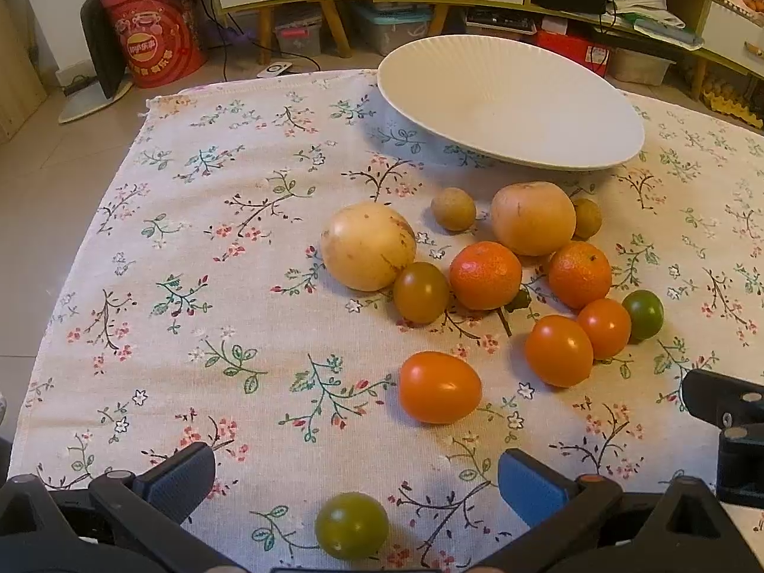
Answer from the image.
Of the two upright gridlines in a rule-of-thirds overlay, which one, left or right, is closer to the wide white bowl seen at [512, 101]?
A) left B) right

B

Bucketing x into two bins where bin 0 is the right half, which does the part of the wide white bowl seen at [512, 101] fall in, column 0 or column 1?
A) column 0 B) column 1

A

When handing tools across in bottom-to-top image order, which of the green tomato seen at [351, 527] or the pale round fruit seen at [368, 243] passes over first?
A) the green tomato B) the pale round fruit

A

